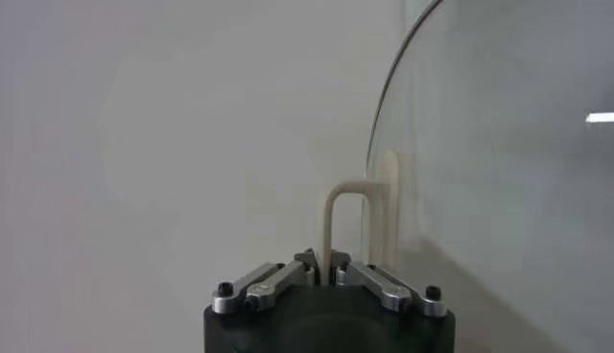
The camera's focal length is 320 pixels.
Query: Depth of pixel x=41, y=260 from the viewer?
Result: Looks like 19.7 inches.
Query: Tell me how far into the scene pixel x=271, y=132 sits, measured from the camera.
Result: Around 18.8 inches.
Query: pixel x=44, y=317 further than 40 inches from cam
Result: No.
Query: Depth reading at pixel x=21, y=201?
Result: It's about 19.7 inches away.
